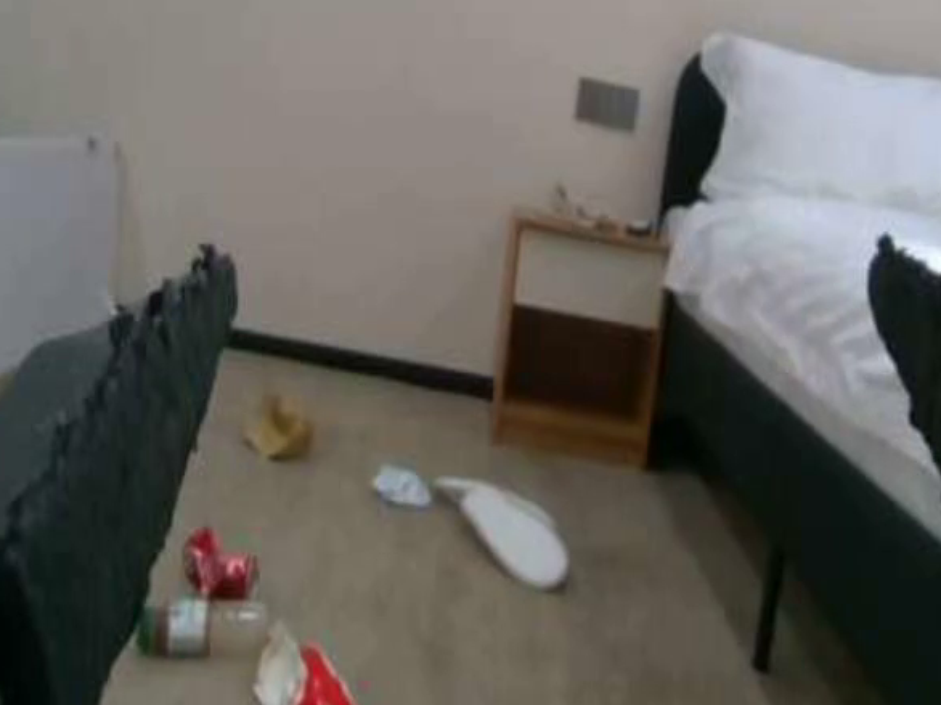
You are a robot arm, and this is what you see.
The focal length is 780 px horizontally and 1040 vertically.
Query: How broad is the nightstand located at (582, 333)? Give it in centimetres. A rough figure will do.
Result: 41 centimetres
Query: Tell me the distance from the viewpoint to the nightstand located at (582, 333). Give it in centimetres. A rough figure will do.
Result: 200 centimetres
